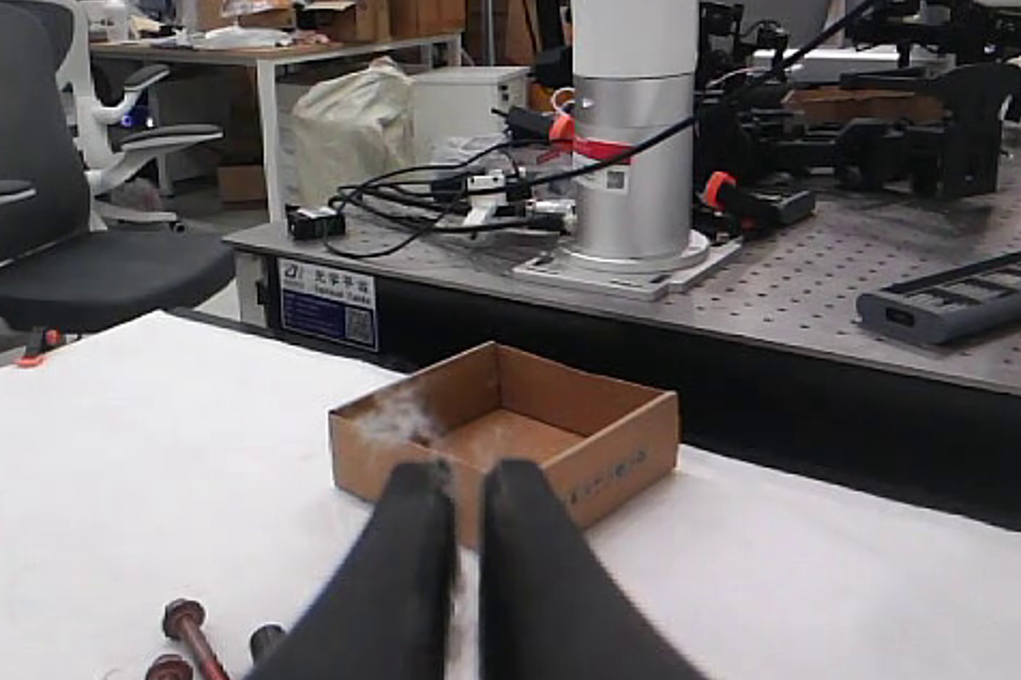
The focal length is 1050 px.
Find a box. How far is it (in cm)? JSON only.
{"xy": [496, 404], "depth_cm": 74.4}
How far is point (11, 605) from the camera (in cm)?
54.0
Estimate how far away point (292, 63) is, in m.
3.716
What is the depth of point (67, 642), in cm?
50.8
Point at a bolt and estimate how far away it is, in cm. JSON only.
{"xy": [185, 618], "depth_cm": 51.1}
